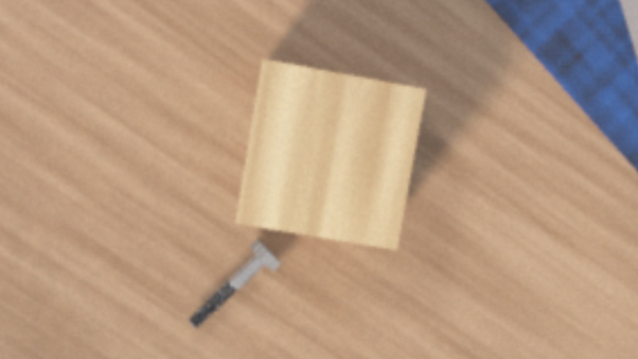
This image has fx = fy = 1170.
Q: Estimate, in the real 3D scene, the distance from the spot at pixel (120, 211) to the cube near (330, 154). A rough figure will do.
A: 0.07 meters
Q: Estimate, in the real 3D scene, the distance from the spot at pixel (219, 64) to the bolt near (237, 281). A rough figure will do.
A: 0.06 meters
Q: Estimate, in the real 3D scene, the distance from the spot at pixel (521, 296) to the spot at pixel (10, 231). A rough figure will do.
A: 0.14 meters
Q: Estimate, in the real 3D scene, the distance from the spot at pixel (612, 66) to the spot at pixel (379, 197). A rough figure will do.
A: 0.08 meters
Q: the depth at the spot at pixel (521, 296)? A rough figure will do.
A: 0.32 meters
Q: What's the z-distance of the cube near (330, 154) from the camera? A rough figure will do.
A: 0.27 meters
